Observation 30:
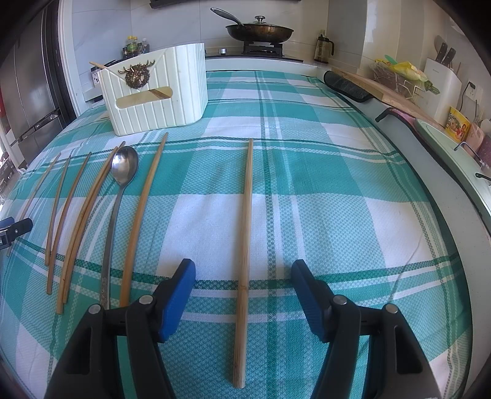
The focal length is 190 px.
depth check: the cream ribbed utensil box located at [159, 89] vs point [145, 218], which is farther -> the cream ribbed utensil box located at [159, 89]
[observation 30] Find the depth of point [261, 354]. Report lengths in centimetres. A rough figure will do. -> 9 centimetres
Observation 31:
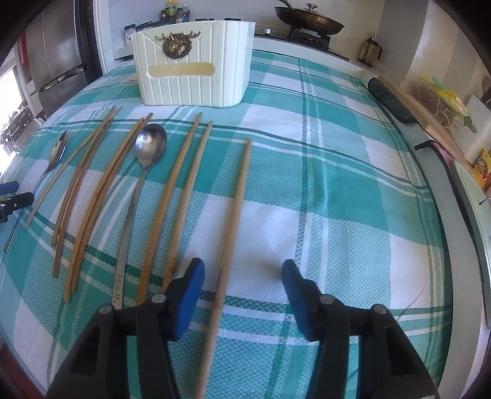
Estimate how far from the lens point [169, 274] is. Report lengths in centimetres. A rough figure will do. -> 12 centimetres
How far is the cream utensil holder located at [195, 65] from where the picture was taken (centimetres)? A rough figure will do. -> 17 centimetres
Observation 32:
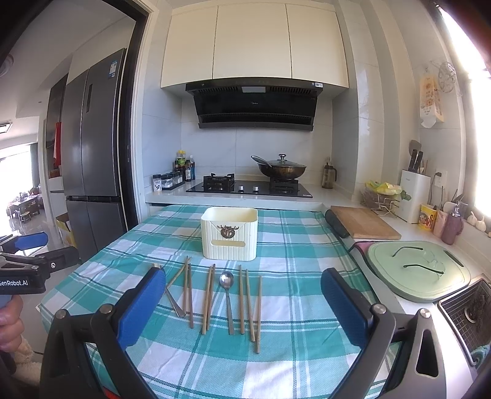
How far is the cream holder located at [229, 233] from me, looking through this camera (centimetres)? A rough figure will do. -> 51 centimetres
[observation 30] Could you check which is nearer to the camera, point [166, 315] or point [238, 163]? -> point [166, 315]
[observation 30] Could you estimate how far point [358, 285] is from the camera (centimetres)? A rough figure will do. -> 11 centimetres
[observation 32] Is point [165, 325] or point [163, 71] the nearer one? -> point [165, 325]
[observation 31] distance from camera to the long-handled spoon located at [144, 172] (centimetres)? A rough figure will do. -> 16 centimetres
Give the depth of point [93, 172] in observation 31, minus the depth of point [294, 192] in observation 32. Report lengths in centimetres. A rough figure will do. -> -96 centimetres
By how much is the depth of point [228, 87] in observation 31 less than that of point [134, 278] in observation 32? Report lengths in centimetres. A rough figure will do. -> 22 centimetres
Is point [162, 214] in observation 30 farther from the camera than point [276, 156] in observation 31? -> no
